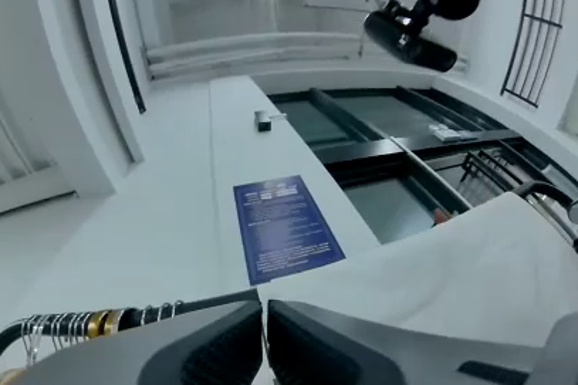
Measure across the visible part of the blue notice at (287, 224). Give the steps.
True span ≈ 28.9 cm
Edge pixels: (241, 236), (321, 216)
Span in the image = √((321 − 241)² + (236 − 216)²) = 82 px
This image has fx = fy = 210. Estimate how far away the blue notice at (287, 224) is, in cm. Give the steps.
Distance = focal length × true span ÷ span in the image = 210 × 28.9 ÷ 82 = 74.0 cm
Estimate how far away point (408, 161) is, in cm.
154.9
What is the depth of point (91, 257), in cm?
68.3
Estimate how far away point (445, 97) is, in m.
3.365
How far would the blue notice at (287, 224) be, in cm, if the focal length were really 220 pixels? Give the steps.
Distance = focal length × true span ÷ span in the image = 220 × 28.9 ÷ 82 = 77.5 cm
